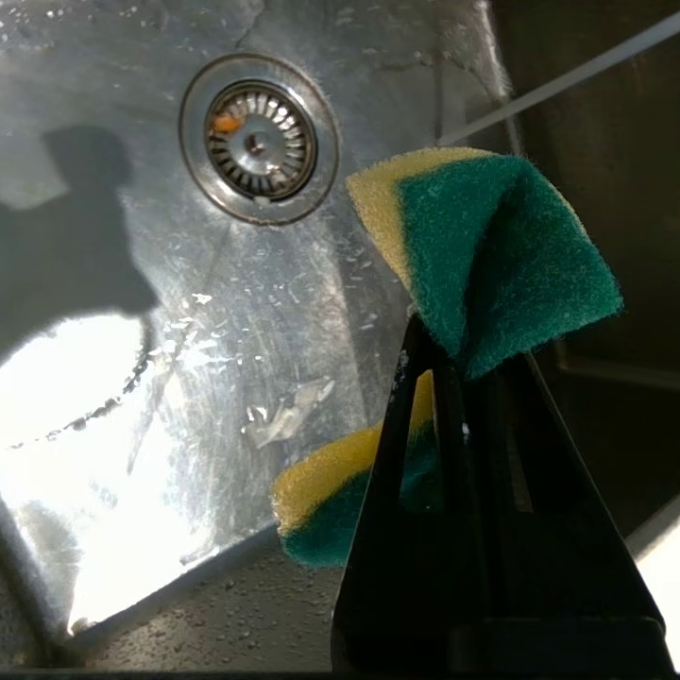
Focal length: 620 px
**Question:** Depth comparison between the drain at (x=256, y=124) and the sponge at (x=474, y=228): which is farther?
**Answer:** the drain

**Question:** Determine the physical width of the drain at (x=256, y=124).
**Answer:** approximately 11.6 cm

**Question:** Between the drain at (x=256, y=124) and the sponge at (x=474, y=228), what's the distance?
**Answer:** approximately 37.7 cm

